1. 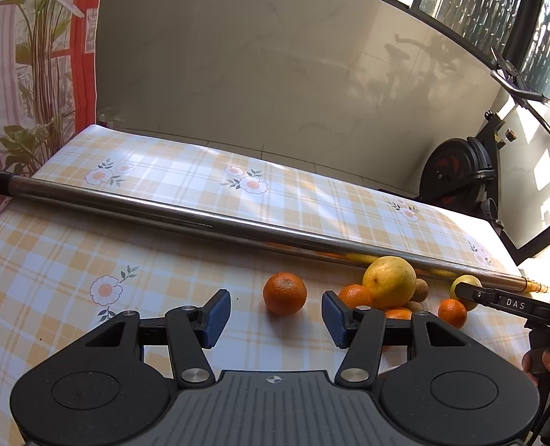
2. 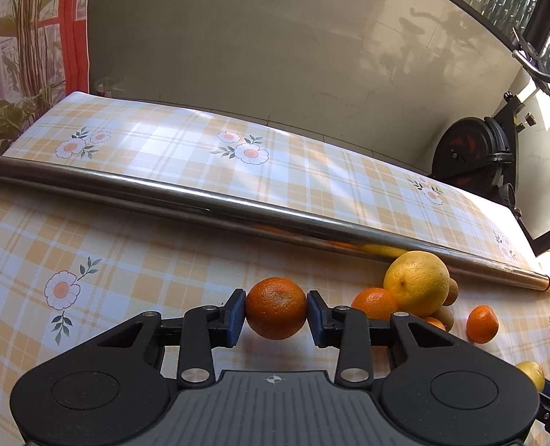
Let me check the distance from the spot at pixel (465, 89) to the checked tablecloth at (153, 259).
62.5 inches.
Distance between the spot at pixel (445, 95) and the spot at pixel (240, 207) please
57.0 inches.
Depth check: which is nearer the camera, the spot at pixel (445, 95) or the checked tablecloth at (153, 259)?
The checked tablecloth at (153, 259).
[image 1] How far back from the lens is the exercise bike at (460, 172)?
40.8 inches.
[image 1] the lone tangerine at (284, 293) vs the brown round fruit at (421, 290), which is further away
The brown round fruit.
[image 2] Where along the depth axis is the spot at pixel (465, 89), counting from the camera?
41.2 inches.
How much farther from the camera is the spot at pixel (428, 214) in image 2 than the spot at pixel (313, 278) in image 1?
1.8 inches.
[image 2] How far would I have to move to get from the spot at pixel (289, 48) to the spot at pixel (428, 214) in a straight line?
42.1 inches.
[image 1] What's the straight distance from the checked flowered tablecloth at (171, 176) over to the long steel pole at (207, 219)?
4.8 inches.
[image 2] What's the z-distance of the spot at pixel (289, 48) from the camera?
40.9 inches.
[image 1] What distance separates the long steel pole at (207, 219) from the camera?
10.3 inches.
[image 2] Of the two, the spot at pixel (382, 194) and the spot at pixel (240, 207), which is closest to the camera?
The spot at pixel (240, 207).
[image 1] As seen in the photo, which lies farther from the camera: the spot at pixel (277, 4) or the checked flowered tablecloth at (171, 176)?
The spot at pixel (277, 4).
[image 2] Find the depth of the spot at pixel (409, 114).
47.9 inches.
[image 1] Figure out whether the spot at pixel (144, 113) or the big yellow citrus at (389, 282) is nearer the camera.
The big yellow citrus at (389, 282).
